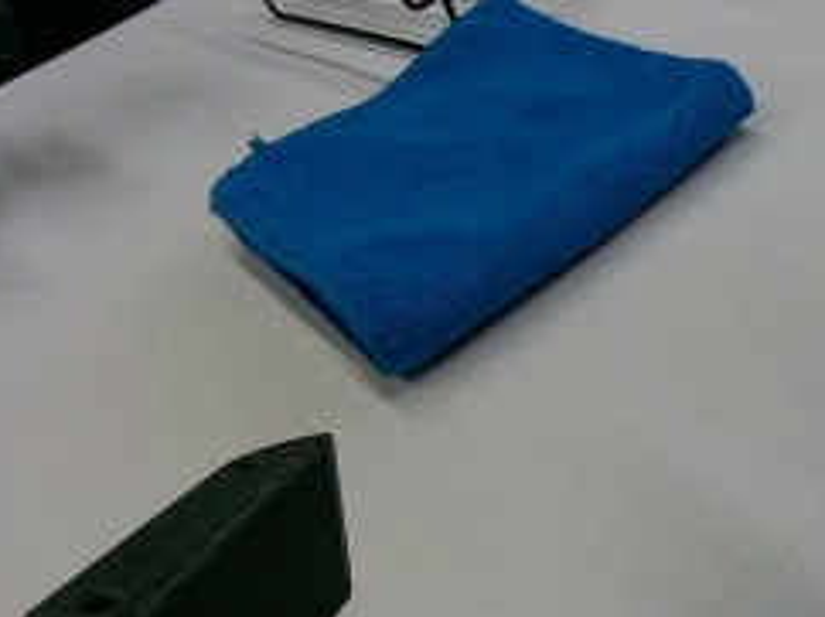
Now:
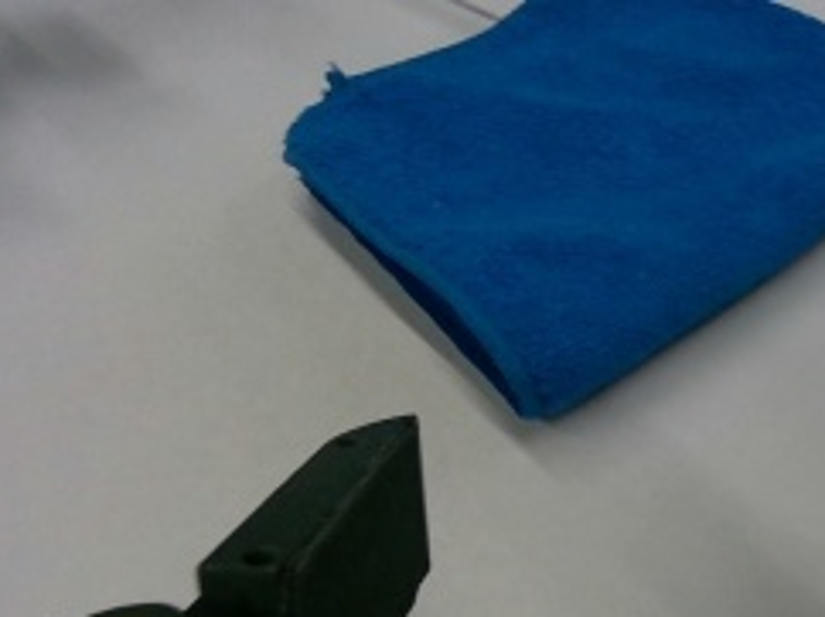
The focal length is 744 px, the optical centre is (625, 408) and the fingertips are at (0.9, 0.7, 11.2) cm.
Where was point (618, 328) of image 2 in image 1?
[447, 293]
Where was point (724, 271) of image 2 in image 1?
[540, 243]
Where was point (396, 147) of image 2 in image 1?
[300, 190]
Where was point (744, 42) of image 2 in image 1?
[582, 73]
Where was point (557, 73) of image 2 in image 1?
[432, 117]
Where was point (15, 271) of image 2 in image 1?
[1, 329]
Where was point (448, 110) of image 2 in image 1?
[339, 155]
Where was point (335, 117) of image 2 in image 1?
[251, 173]
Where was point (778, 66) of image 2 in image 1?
[605, 87]
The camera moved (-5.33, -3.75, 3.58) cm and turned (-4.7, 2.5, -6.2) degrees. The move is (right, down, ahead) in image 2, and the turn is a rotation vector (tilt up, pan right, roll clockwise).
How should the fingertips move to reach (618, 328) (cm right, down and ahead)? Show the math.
Match in image 1: (447, 293)
Lens distortion: small
Without the rotation = (447, 293) rotated by (4.7, -2.5, 6.2) degrees = (426, 207)
Disparity in x = 426 - 618 = -192 px
Pixels from centre = 426 - 625 = -199 px
Depth = (focal length * move right - pixels from centre * move ahead) / disparity = (744 * (-5.33) - (-199) * 3.58) / (-192) = (-3965.52 - (-712.42)) / (-192) = -3253.1 / (-192) = 16.9 cm
Right of the camera = (x - centre x) * depth / focal length = (618 - 625) * 16.9 / 744 = -0.2 cm
Down from the camera = (y - centre y) * depth / focal length = (328 - 408) * 16.9 / 744 = -1.8 cm
Offset = (right, down, depth) - fingertips = (-0.2, -1.8, 16.9) - (0.9, 0.7, 11.2) = (-1.1, -2.5, 5.7) cm
Between the fingers? no
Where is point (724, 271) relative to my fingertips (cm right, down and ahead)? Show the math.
Match in image 1: (540, 243)
Lens distortion: small
Without the rotation = (540, 243) rotated by (4.7, -2.5, 6.2) degrees = (527, 166)
Disparity in x = 527 - 724 = -197 px
Pixels from centre = 527 - 625 = -98 px
Depth = (focal length * move right - pixels from centre * move ahead) / disparity = (744 * (-5.33) - (-98) * 3.58) / (-197) = (-3965.52 - (-350.84)) / (-197) = -3614.68 / (-197) = 18.3 cm
Right of the camera = (x - centre x) * depth / focal length = (724 - 625) * 18.3 / 744 = 2.4 cm
Down from the camera = (y - centre y) * depth / focal length = (271 - 408) * 18.3 / 744 = -3.4 cm
Offset = (right, down, depth) - fingertips = (2.4, -3.4, 18.3) - (0.9, 0.7, 11.2) = (1.5, -4.1, 7.1) cm
Between the fingers? no
